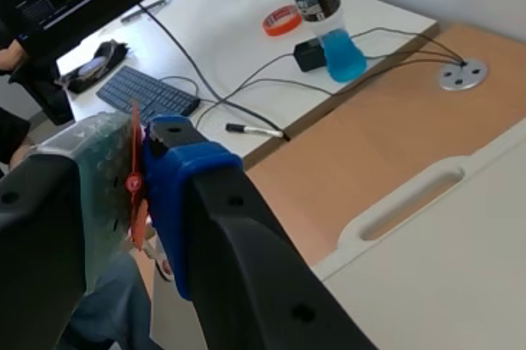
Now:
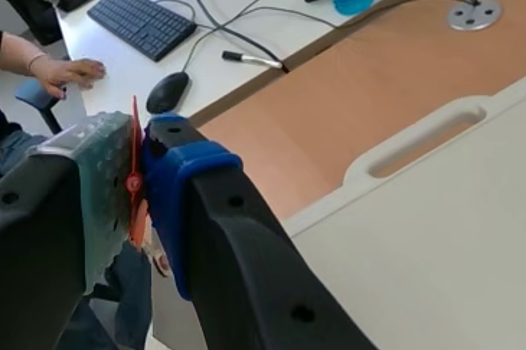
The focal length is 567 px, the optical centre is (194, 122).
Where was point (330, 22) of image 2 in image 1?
[327, 90]
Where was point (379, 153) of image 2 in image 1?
[370, 216]
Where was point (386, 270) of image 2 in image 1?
[381, 328]
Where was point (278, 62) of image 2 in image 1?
[279, 131]
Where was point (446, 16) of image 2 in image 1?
[435, 78]
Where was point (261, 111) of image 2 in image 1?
[265, 180]
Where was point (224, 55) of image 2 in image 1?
[227, 127]
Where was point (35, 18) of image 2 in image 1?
[47, 99]
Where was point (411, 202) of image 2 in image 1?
[401, 261]
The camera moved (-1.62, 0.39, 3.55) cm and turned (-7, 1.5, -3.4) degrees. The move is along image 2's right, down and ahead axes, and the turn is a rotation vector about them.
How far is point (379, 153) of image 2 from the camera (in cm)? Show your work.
In image 1: (370, 216)
Lens distortion: small
Without the rotation = (370, 216) rotated by (7, -1.5, 3.4) degrees = (348, 155)
Parallax in x = 348 - 379 = -31 px
Pixels from centre = 348 - 194 = 154 px
Depth = (focal length × move right - pixels from centre × move ahead) / parallax = (567 × (-1.62) - 154 × 3.55) / (-31) = (-918.54 - 546.7) / (-31) = -1465.24 / (-31) = 47.3 cm
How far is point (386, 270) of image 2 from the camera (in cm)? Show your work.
In image 1: (381, 328)
Lens distortion: small
Without the rotation = (381, 328) rotated by (7, -1.5, 3.4) degrees = (348, 261)
Parallax in x = 348 - 386 = -38 px
Pixels from centre = 348 - 194 = 154 px
Depth = (focal length × move right - pixels from centre × move ahead) / parallax = (567 × (-1.62) - 154 × 3.55) / (-38) = (-918.54 - 546.7) / (-38) = -1465.24 / (-38) = 38.6 cm
